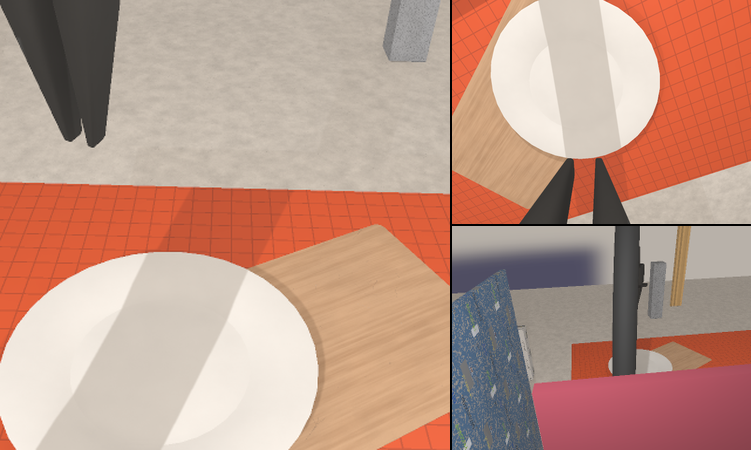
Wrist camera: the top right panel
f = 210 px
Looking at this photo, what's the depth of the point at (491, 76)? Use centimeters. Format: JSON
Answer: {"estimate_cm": 30.3}
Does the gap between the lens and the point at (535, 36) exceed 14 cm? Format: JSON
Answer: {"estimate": true}
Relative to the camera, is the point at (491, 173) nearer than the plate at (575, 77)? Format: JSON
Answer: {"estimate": false}
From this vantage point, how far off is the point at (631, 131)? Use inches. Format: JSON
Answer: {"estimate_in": 13.2}
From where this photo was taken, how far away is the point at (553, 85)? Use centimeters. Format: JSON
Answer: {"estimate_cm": 31.8}
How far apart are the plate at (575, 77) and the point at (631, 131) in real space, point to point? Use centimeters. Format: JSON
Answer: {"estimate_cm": 12.4}
